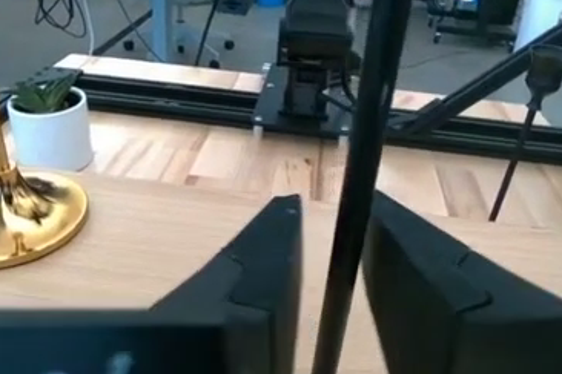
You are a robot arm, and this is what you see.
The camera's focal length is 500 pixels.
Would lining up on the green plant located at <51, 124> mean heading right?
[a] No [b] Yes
a

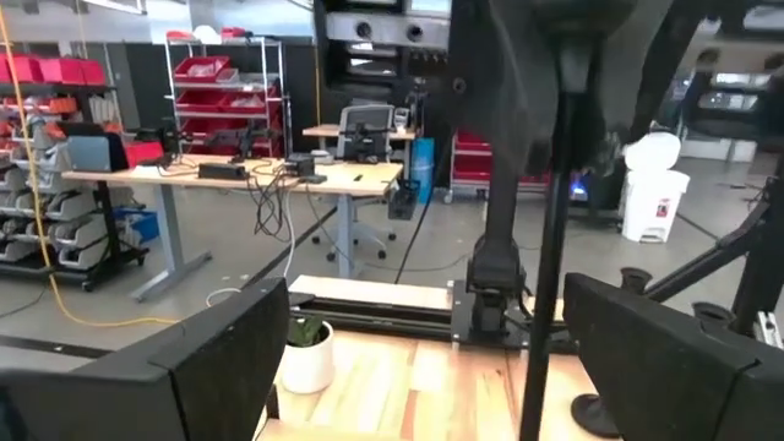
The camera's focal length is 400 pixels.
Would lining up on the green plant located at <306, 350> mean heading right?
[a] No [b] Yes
a

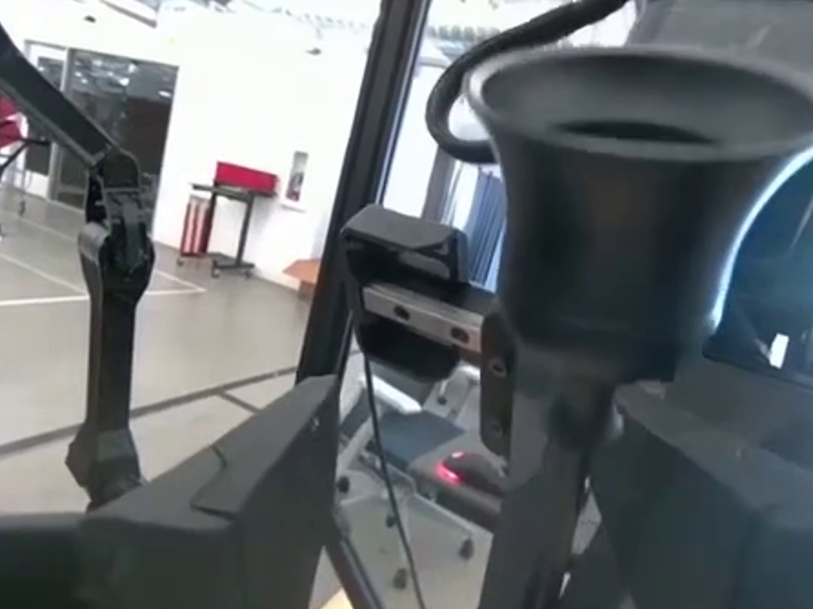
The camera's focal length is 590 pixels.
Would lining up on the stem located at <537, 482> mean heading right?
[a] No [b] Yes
b

